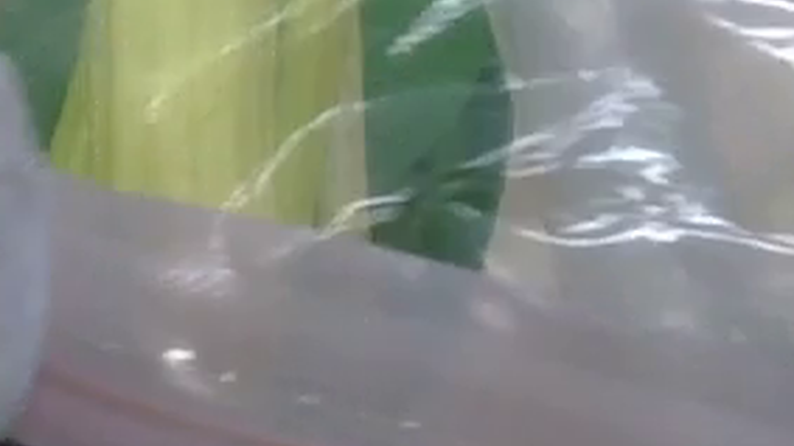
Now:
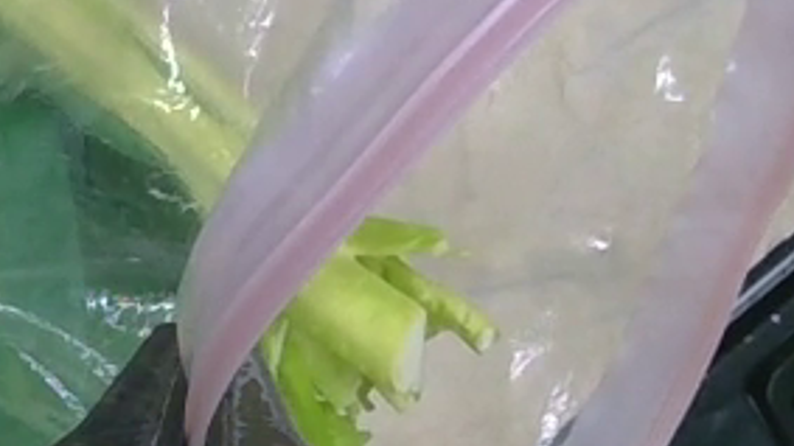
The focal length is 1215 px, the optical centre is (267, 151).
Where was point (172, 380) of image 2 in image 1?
on the gripper
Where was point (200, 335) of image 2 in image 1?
moved
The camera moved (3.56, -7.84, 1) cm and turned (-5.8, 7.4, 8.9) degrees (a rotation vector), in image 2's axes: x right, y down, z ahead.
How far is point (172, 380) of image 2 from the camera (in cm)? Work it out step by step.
In image 1: it moves with the camera, so can't triangulate
Depth ≈ 12.3 cm
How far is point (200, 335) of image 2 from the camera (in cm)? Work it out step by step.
In image 1: it moved, so can't triangulate
Depth ≈ 13.4 cm
